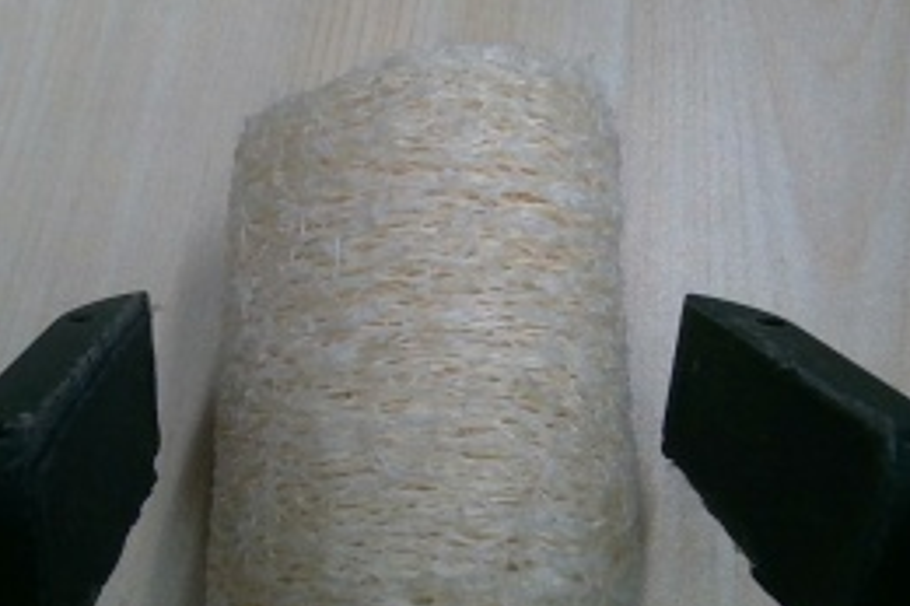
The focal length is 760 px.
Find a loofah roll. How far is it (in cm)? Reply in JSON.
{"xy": [425, 544], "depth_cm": 6.6}
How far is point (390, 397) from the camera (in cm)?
7.0
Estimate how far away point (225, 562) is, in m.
0.078
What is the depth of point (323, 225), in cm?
7.7
